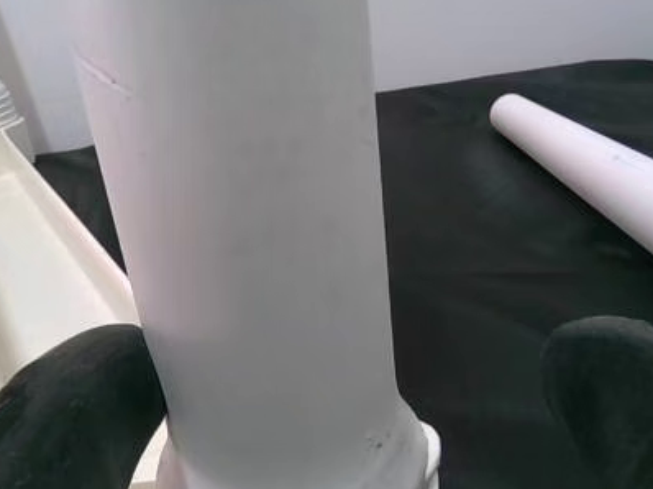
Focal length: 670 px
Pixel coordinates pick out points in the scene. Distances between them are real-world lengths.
The spot at (189, 17) and the spot at (381, 294): distance?
Answer:
1.7 inches
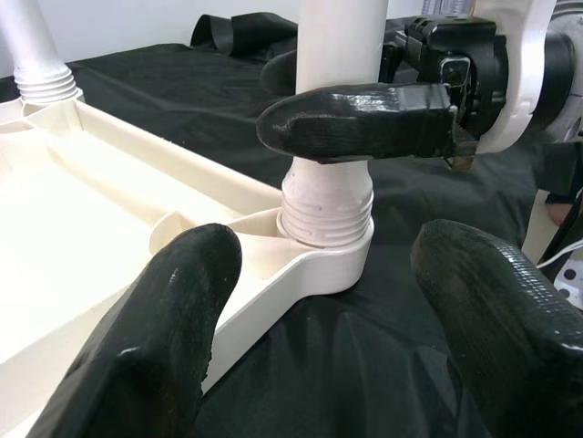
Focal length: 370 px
The spot at (99, 145) and the spot at (24, 243): distance?
Answer:
4.4 inches
